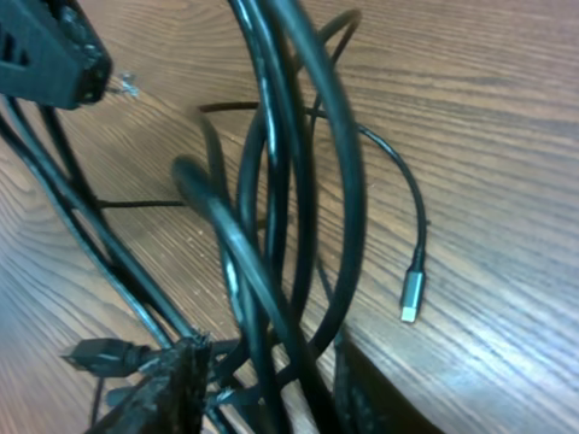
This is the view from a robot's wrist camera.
Straight-line distance, the spot at 465,227 to the spot at 226,315, in inches? Roughly is fine. Just the number.
Answer: 7
Which is farther out, the spot at 118,216 or the spot at 465,227?
Answer: spot at 118,216
Does the spot at 101,28 or the spot at 216,78 sit farther from the camera?
Answer: spot at 101,28
Please report the distance between the lens and the spot at 493,211. (Unit: inches) Roughly is fine. Just the number.
Answer: 9
Distance from the spot at 493,211 to the spot at 405,194, in inches? Roughly is fine. Just the number.
Answer: 2
Camera-to-spot at 226,315 range, in inches? Roughly is fine. Just the number.
Answer: 11
Checking: how far is the spot at 405,194 from my camera right now, in inches? Roughly is fine. Just the number.
Answer: 10
